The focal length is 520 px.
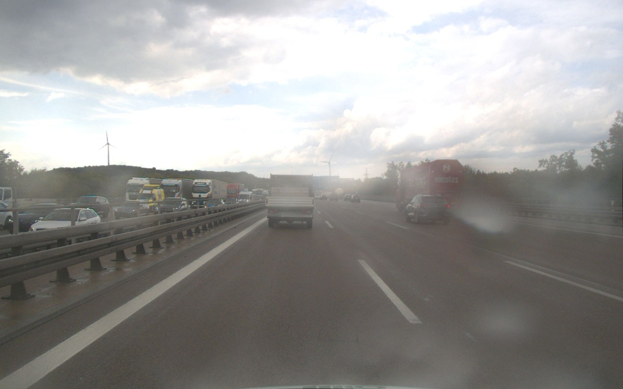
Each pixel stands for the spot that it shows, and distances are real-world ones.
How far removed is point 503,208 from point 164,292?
46269mm

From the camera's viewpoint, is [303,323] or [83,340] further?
[303,323]

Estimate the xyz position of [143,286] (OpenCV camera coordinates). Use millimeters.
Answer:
(-2669, 1397, 8091)

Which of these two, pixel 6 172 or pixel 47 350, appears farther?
pixel 6 172

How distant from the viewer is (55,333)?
216 inches

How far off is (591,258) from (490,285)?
4.91 metres

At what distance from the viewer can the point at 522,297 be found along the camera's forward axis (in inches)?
301

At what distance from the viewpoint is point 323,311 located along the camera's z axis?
21.6 ft

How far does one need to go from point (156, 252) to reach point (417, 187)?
33.5 m

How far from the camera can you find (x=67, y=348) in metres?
4.95

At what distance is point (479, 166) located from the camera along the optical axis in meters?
37.3

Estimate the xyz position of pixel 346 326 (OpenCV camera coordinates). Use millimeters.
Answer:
(332, 1454, 5899)

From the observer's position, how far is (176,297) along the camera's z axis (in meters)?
7.40

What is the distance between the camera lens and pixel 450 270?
10.5m

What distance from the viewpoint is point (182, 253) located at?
1299 cm

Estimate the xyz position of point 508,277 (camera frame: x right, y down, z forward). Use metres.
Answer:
(3.56, 1.51, 9.68)

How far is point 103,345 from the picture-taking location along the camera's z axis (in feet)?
16.9

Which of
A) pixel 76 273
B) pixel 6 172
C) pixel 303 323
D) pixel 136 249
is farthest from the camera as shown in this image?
pixel 6 172

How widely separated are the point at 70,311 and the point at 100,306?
43cm

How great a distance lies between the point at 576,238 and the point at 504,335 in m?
14.5

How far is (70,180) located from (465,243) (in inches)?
2801

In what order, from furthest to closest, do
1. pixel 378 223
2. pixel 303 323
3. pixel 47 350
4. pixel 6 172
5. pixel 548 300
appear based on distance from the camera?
1. pixel 6 172
2. pixel 378 223
3. pixel 548 300
4. pixel 303 323
5. pixel 47 350

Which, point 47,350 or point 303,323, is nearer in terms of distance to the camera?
point 47,350
